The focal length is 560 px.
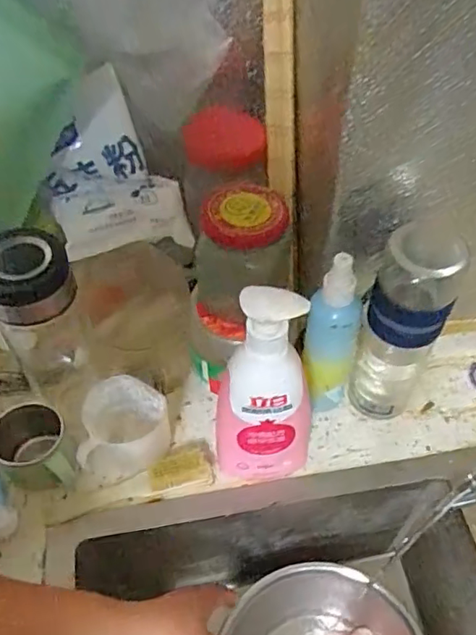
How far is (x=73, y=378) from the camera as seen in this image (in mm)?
583

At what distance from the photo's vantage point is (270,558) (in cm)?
58.8

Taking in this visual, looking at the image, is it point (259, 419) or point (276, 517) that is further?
point (276, 517)

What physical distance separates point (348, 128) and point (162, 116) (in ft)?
0.87

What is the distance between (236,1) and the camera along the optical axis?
0.55 meters

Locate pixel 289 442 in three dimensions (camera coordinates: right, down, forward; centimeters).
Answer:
(4.4, 10.9, 46.7)

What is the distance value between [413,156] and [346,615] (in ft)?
1.57

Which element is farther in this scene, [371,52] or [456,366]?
[456,366]

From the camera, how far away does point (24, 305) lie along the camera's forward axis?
1.365 feet

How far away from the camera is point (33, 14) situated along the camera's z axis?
50.6cm

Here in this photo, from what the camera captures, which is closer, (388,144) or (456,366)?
(388,144)

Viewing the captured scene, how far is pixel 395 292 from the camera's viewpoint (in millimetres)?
459

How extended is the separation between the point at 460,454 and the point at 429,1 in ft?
1.24

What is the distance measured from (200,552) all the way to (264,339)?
27.1cm

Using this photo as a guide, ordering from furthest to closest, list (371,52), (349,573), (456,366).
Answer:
(456,366)
(349,573)
(371,52)

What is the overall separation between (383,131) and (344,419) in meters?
0.28

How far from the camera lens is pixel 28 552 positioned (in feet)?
1.56

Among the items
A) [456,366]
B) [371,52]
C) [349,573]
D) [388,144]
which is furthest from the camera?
[456,366]

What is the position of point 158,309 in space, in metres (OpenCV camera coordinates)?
(-0.085, -0.005, 0.607)

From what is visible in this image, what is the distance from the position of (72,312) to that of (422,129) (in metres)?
0.36

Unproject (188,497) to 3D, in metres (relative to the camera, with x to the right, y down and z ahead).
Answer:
(-0.046, 0.169, 0.504)

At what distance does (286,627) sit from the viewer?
1.911 feet

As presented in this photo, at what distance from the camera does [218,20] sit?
0.57m
